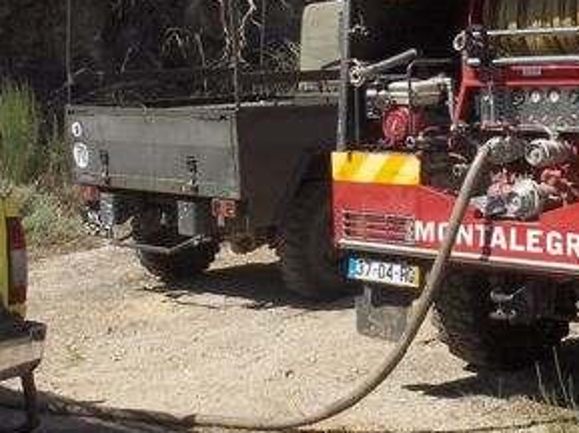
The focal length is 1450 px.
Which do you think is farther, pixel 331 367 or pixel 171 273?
pixel 171 273

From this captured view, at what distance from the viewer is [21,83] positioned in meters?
16.5

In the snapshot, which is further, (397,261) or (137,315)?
(137,315)

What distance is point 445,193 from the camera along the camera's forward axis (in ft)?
22.7

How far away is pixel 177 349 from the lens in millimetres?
8972

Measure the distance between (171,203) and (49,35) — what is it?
24.0ft

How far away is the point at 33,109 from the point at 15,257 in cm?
823

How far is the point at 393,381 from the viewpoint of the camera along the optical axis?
25.9 ft

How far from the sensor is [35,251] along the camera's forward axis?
1216cm

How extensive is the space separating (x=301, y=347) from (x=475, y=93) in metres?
2.37

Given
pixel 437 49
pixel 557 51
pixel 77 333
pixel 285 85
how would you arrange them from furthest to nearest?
pixel 285 85
pixel 77 333
pixel 437 49
pixel 557 51

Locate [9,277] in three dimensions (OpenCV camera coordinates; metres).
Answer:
(-1.24, 0.27, 6.37)

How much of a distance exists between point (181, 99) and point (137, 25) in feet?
19.5

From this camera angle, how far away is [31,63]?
55.6 feet

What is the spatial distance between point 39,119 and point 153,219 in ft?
15.0

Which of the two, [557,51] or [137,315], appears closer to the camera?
[557,51]

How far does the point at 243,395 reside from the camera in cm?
777

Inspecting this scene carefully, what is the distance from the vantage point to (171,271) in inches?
432

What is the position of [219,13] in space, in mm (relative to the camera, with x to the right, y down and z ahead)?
(-876, -2541, 18009)

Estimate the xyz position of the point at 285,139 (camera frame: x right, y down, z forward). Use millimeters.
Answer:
(-27, -515, 9639)

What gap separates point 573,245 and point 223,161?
366 cm

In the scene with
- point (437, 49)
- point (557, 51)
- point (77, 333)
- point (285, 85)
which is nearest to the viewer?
point (557, 51)

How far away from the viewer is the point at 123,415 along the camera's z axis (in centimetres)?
732
